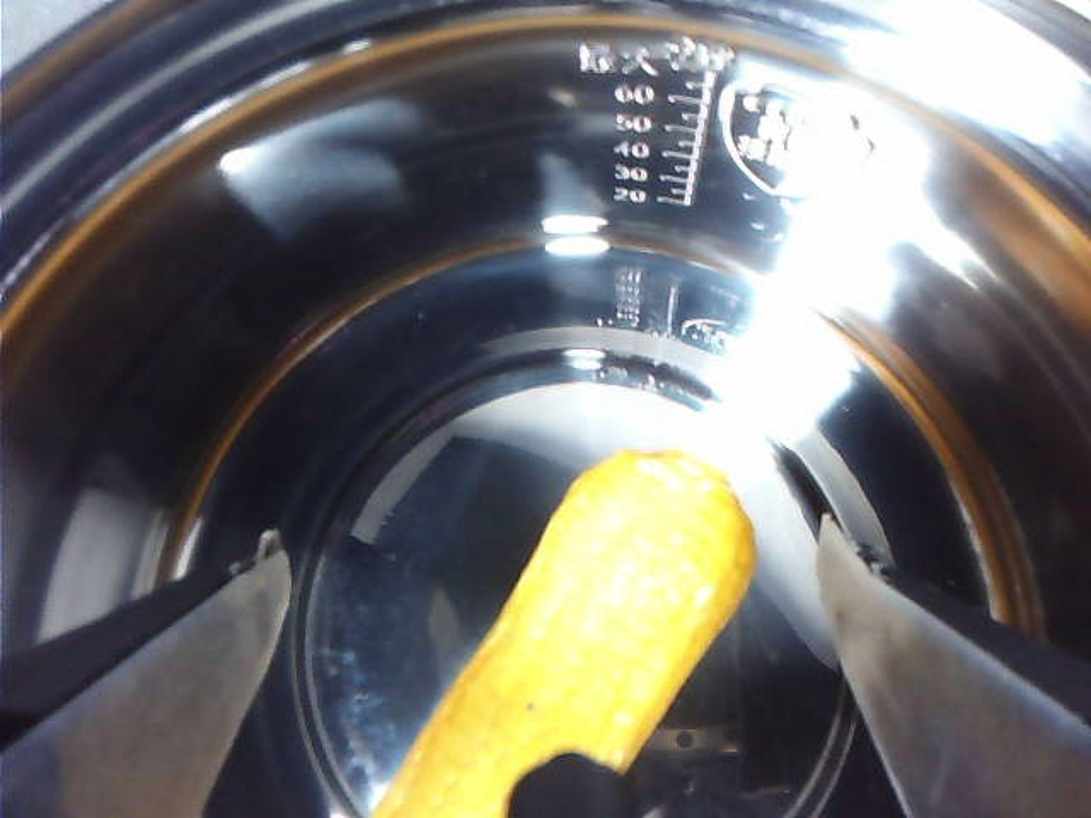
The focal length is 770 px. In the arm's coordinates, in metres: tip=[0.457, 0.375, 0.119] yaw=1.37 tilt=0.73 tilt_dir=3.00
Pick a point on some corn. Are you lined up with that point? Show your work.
Corn: at (597, 629)
Where the gripper would land if lowered straight down: (562, 567)
Gap right in the image ≈ 0.006 m
Gap up in the image ≈ -0.011 m
Image right, in the arm's axes = (cos(yaw), sin(yaw)) = (cos(1.37), sin(1.37)) = (0.199, 0.980)
Image up, in the arm's axes = (-sin(yaw), cos(yaw)) = (-0.980, 0.199)
Move = gap right * image right + gap up * image up = 0.006 * (0.199, 0.980) + (-0.011) * (-0.980, 0.199) = (0.012, 0.004) m
Goal = tip + move = (0.457, 0.375) + (0.012, 0.004) = (0.469, 0.379) m
Distance to move = sqrt(0.012^2 + 0.004^2) = 0.013 m
Lined up (within 0.02 m)? 0.013 < 0.02, so yes
